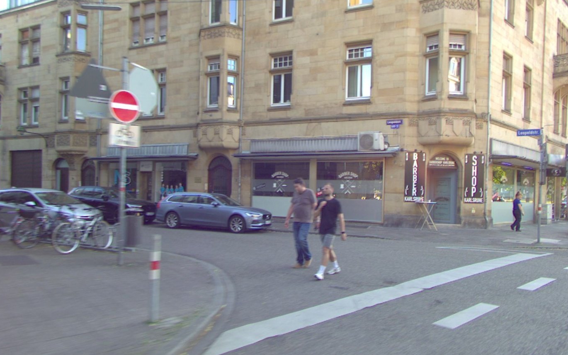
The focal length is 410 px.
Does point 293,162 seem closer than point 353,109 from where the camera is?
No

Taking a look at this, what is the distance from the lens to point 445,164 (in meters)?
17.8

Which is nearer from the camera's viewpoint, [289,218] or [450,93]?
[289,218]

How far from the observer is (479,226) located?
700 inches

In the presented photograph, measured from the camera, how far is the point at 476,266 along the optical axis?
8.95m

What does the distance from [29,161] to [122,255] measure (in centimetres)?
2207

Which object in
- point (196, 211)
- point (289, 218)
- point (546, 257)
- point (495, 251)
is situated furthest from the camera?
point (196, 211)

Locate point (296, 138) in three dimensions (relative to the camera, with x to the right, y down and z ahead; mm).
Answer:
(557, -1706, 18970)

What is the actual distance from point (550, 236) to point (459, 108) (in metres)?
5.53

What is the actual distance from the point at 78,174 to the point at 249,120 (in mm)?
12012

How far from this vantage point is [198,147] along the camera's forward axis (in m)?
21.0

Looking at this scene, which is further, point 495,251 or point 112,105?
point 495,251

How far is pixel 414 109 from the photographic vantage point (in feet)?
57.0

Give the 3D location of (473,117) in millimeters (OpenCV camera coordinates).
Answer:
(7452, -2268, 17065)

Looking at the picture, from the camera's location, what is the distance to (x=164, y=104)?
21886 millimetres

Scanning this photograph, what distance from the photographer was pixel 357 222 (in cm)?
1797

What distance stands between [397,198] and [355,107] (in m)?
4.13

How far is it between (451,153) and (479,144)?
1209 millimetres

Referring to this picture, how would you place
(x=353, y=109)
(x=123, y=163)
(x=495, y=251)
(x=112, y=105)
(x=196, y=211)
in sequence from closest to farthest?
(x=112, y=105) < (x=495, y=251) < (x=196, y=211) < (x=353, y=109) < (x=123, y=163)

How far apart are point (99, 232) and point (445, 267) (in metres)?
7.83

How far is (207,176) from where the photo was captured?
21.0 m

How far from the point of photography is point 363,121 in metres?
18.0

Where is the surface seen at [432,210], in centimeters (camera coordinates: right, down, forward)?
(663, 146, 1912)
